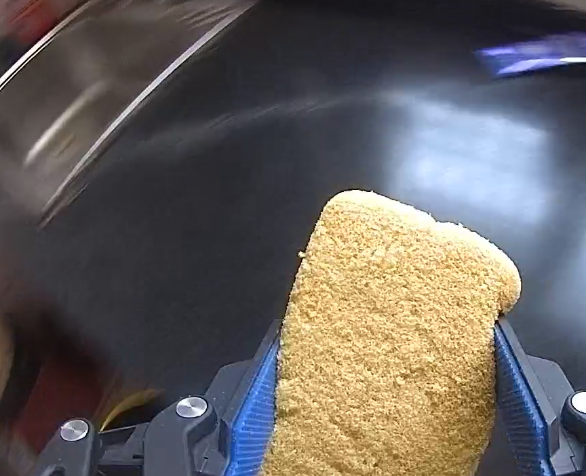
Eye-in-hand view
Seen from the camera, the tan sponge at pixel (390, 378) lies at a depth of 10 centimeters.
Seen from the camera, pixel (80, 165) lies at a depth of 40 centimeters.
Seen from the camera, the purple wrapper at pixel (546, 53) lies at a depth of 34 centimeters.
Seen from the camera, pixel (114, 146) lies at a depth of 41 centimeters.
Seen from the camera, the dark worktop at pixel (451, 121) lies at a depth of 34 centimeters.
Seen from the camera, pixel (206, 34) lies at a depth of 48 centimeters.
